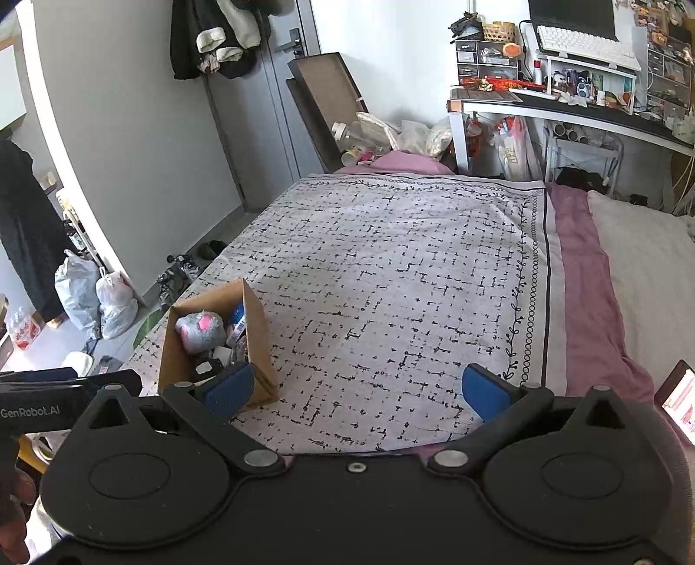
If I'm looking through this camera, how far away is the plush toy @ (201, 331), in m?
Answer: 0.461
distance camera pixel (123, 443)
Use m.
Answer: 0.050
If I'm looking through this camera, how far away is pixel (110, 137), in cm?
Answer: 103.2
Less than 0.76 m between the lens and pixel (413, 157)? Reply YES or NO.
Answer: NO.
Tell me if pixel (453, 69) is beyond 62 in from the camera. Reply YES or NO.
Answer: NO.
